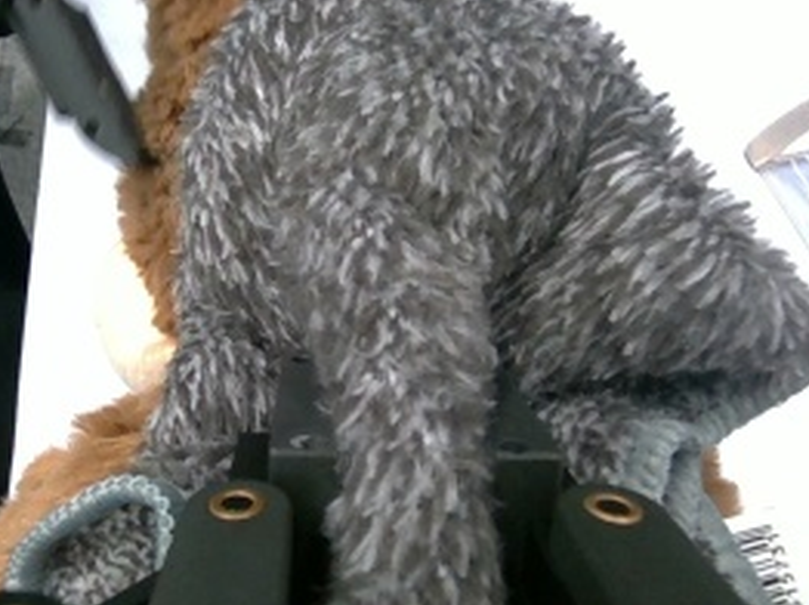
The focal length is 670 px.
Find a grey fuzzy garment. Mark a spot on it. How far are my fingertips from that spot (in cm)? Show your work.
Where the fingertips would meet: pixel (370, 387), depth ≈ 11.2 cm
Grey fuzzy garment: pixel (455, 217), depth ≈ 8.5 cm
Forward = object depth − fingertip depth = 8.5 − 11.2 = -2.7 cm
Right of the fingertips ≈ 0.9 cm
Down from the fingertips ≈ -2.3 cm
Straight-line distance = √(forward² + right² + down²) = √((-2.7)² + 0.9² + (-2.3)²) = 3.7 cm
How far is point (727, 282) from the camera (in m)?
0.085
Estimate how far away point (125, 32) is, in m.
0.330
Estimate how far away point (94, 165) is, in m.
0.293
